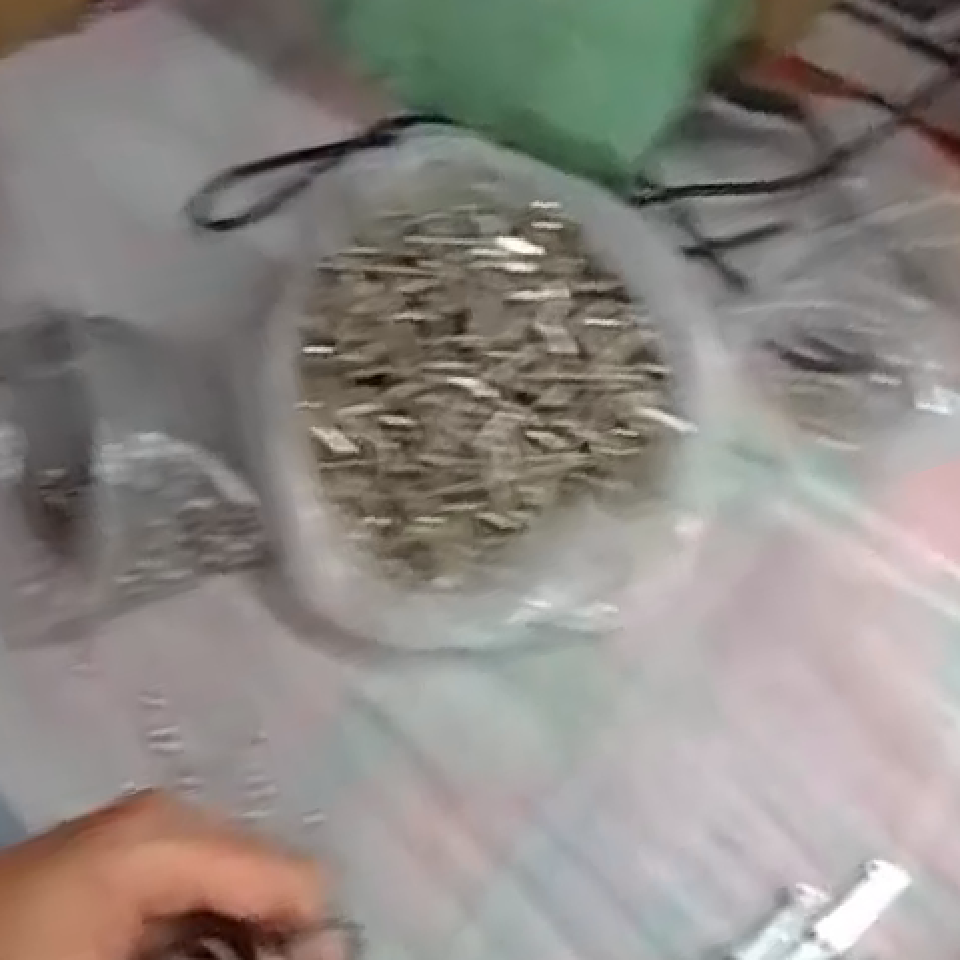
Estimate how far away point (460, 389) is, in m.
0.424
